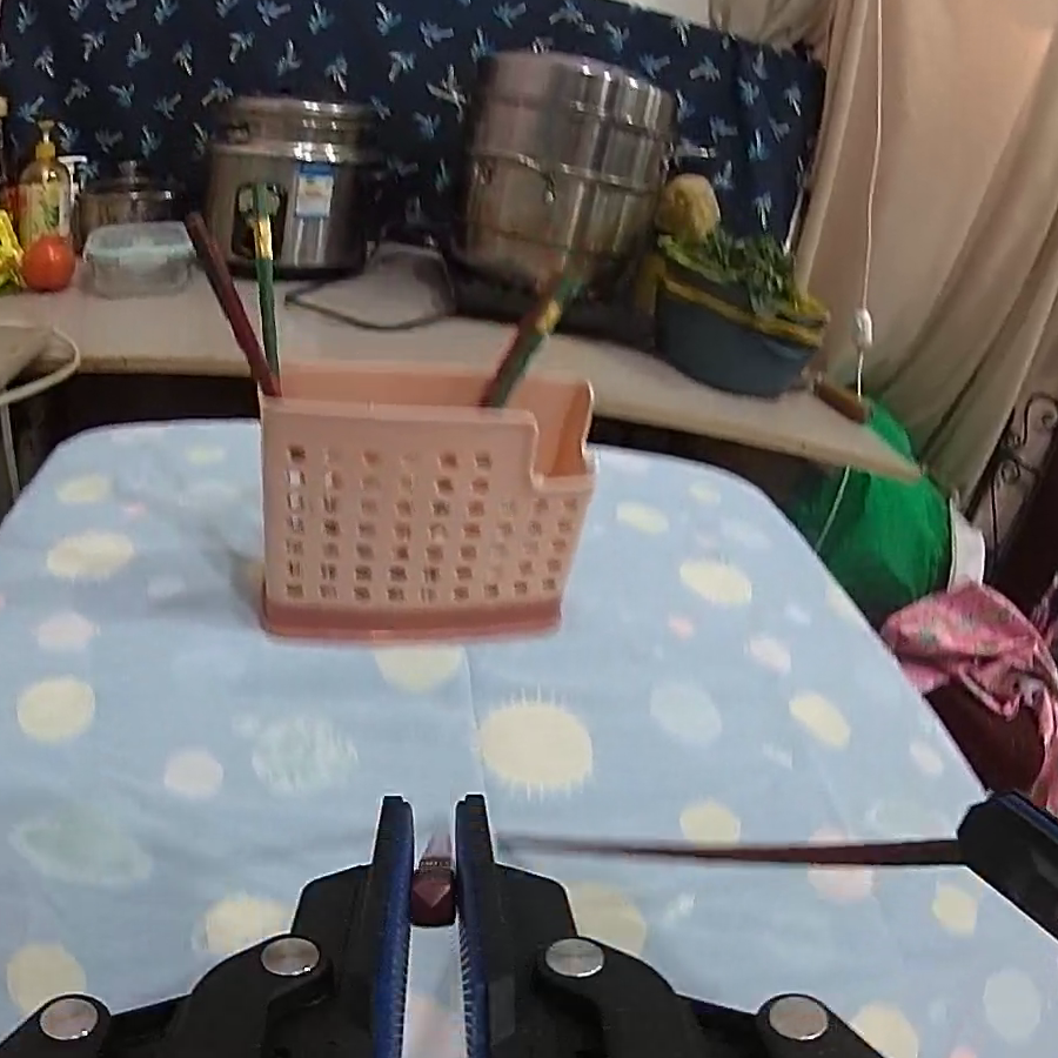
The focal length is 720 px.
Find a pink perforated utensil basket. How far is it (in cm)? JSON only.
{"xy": [415, 509], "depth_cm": 37.4}
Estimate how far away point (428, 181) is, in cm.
107.4
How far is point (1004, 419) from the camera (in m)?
1.032
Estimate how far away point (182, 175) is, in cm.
102.7
